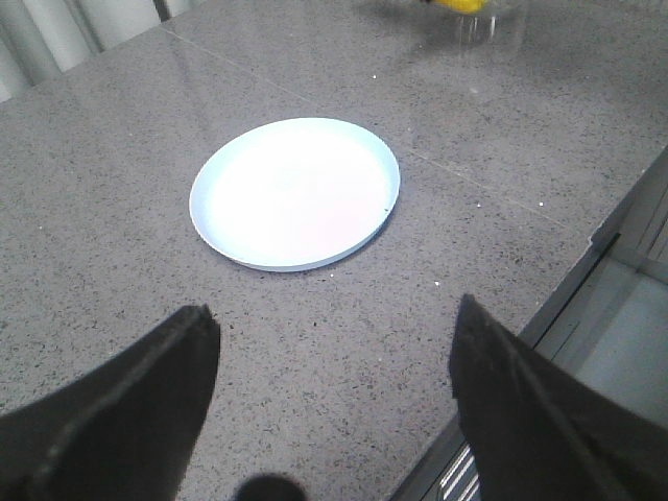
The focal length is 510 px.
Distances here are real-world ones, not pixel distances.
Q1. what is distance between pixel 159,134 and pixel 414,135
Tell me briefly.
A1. The Euclidean distance from pixel 159,134 to pixel 414,135 measures 272 mm.

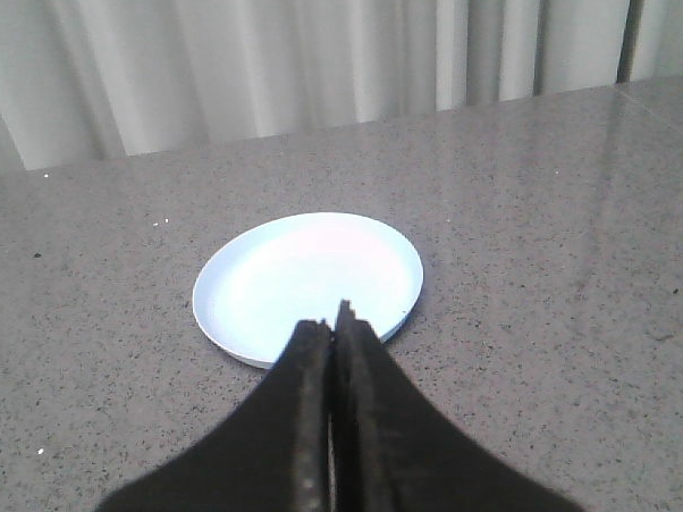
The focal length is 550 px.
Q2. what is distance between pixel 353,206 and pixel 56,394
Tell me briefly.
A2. The Euclidean distance from pixel 353,206 to pixel 56,394 measures 309 mm.

